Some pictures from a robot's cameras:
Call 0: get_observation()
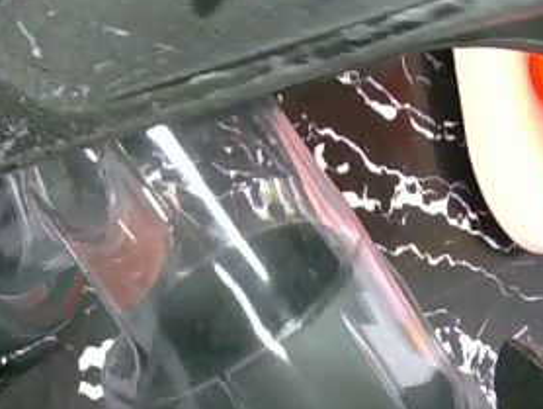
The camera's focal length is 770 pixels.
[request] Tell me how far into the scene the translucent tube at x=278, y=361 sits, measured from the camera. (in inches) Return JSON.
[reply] {"answer_in": 4.0}
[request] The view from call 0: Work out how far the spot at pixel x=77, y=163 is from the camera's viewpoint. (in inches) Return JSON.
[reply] {"answer_in": 3.6}
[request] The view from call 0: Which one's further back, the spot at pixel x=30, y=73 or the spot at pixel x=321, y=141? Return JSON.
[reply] {"answer": "spot at pixel x=321, y=141"}
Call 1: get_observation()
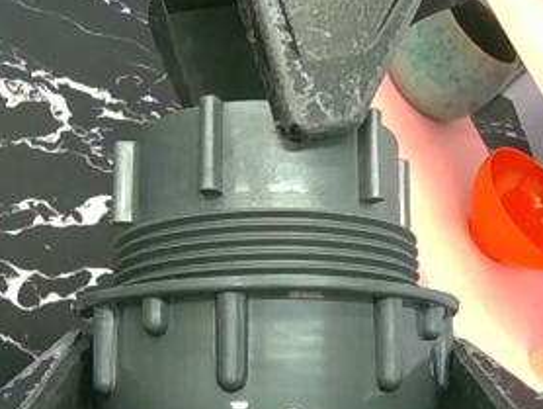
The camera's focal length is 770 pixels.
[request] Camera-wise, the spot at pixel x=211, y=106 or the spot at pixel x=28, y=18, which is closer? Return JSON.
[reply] {"answer": "spot at pixel x=211, y=106"}
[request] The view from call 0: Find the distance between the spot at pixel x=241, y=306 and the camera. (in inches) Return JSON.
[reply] {"answer_in": 4.0}
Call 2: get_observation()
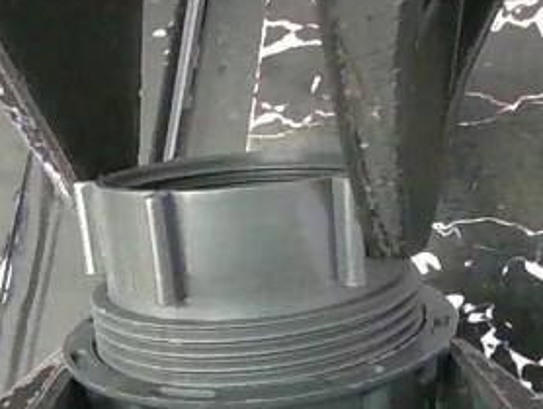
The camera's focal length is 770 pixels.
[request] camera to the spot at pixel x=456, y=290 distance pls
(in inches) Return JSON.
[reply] {"answer_in": 11.4}
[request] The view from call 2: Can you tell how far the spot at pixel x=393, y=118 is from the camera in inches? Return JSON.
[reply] {"answer_in": 3.8}
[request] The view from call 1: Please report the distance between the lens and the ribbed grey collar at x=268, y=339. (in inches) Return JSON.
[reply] {"answer_in": 4.3}
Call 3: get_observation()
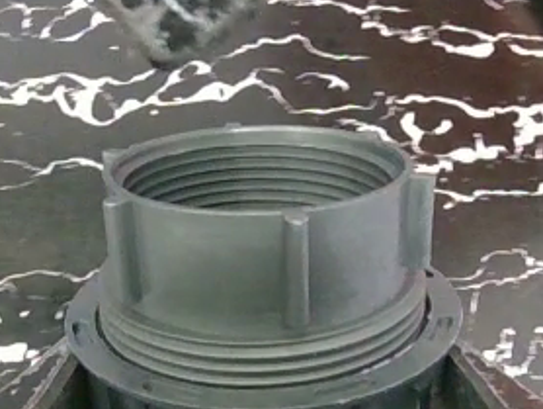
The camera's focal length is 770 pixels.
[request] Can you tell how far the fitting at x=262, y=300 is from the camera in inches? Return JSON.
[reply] {"answer_in": 4.2}
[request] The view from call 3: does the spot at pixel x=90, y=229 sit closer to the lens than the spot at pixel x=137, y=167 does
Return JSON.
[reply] {"answer": false}
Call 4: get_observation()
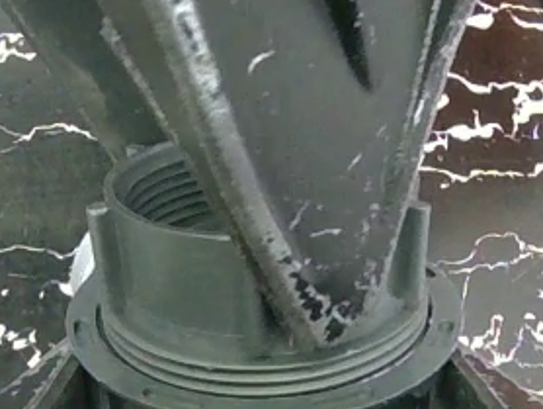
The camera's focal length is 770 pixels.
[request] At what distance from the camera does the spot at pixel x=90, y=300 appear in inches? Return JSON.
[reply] {"answer_in": 5.2}
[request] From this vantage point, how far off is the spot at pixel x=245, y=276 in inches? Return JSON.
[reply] {"answer_in": 4.2}
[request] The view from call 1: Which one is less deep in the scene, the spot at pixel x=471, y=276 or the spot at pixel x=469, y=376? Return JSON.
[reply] {"answer": "spot at pixel x=469, y=376"}
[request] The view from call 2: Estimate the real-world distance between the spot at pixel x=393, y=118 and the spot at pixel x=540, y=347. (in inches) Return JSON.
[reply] {"answer_in": 8.2}
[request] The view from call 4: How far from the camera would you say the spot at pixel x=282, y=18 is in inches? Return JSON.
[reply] {"answer_in": 3.1}
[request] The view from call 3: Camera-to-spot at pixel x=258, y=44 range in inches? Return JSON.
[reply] {"answer_in": 16.2}
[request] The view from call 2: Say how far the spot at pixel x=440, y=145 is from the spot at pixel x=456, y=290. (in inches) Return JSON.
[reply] {"answer_in": 7.4}
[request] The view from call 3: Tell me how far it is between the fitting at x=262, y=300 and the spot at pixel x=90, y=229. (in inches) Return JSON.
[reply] {"answer_in": 9.8}
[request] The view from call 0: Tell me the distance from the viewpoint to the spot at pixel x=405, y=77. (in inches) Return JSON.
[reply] {"answer_in": 20.8}
